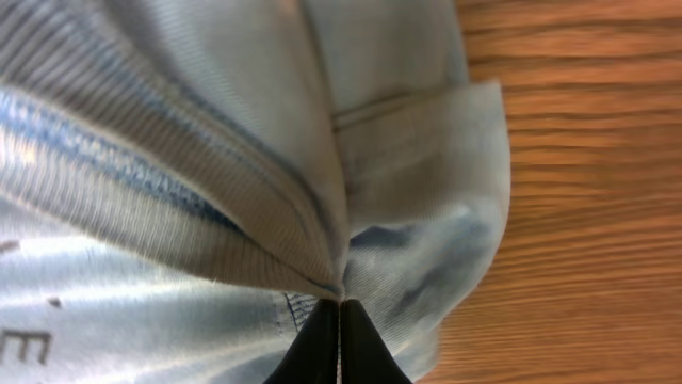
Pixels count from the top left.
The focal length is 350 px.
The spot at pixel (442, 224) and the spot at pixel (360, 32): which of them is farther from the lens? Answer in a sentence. The farther one is the spot at pixel (442, 224).
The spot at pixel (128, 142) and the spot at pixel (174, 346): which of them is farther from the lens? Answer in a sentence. The farther one is the spot at pixel (174, 346).
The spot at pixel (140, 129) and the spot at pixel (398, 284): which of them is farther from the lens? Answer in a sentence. The farther one is the spot at pixel (398, 284).
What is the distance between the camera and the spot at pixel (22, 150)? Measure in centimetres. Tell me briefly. Estimated at 11.3 cm.
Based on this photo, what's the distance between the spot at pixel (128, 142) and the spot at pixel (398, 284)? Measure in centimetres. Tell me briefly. Looks like 10.9 cm.
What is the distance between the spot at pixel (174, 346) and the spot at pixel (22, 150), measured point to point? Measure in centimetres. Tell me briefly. roughly 9.2 cm
